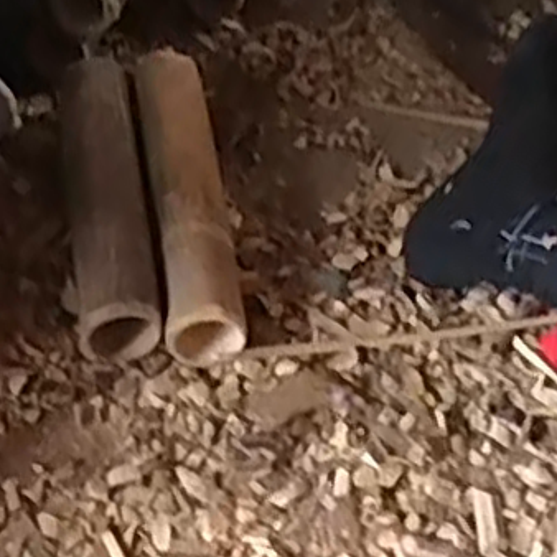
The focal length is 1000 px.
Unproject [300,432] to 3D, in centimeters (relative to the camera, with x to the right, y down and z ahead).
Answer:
(1.5, 10.3, 66.3)

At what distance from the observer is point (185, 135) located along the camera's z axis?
2.425 ft

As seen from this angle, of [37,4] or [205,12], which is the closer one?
[37,4]

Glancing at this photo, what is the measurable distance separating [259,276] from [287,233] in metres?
0.050

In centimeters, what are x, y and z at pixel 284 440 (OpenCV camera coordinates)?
(0.4, 10.7, 65.7)

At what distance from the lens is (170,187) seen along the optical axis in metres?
0.706

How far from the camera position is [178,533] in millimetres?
615

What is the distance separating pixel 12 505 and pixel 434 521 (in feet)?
0.880

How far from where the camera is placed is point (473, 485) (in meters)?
0.652

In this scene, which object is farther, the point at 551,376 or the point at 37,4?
the point at 37,4

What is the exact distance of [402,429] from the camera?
664 millimetres

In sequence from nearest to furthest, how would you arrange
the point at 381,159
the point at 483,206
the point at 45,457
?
the point at 45,457 → the point at 483,206 → the point at 381,159

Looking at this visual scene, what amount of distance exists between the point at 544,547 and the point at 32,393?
345mm

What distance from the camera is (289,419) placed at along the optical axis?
2.179 ft

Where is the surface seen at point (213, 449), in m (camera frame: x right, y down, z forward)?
(-0.043, 0.112, 0.652)

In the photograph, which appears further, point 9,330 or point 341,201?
point 341,201

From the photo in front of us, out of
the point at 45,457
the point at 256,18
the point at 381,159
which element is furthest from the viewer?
the point at 256,18

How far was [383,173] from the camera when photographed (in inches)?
31.74

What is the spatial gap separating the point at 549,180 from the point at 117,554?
0.423 m

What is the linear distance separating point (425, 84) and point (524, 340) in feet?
0.871

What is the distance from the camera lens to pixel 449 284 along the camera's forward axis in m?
0.735

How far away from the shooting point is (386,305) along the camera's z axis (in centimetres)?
72.1

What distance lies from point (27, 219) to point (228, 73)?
222mm
